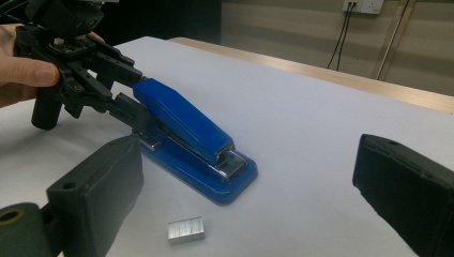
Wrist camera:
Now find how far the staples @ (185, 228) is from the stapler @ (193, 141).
Going straight from the stapler @ (193, 141) to the staples @ (185, 228) covers 2.5 inches.
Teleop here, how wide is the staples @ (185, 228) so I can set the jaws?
Measured across, the staples @ (185, 228) comes to 0.6 inches.
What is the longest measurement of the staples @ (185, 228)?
The longest side of the staples @ (185, 228) is approximately 0.9 inches.
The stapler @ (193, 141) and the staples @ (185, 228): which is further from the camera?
Between the stapler @ (193, 141) and the staples @ (185, 228), the greater distance from the camera belongs to the stapler.
